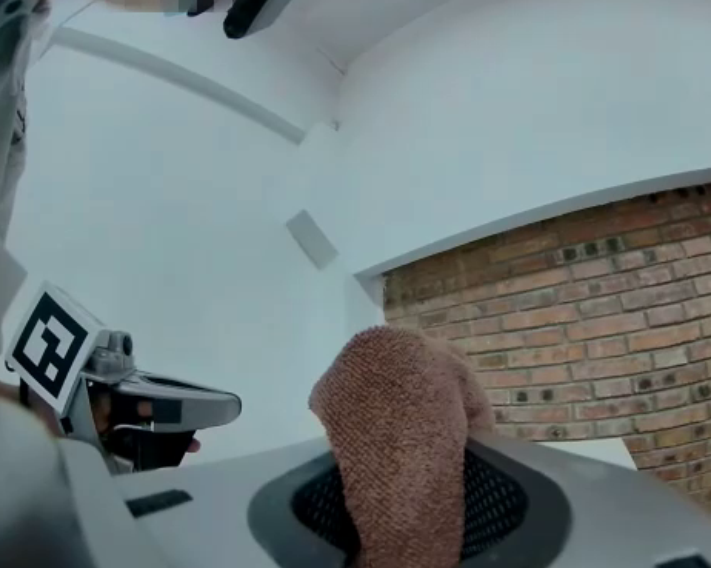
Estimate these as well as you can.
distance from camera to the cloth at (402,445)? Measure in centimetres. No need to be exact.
6 centimetres
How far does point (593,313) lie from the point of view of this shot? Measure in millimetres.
447 millimetres
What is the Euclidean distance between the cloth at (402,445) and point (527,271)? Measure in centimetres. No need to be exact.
78 centimetres
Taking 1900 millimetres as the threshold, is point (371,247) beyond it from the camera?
no
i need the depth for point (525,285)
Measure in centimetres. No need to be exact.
62 centimetres
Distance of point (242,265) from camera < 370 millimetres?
no
